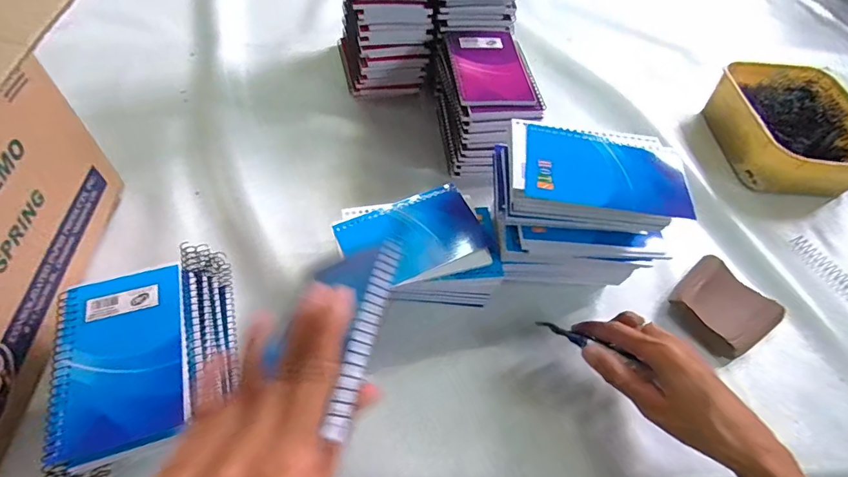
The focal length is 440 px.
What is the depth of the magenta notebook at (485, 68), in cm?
49.1
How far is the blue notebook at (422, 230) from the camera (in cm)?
40.0
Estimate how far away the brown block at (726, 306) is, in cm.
43.5
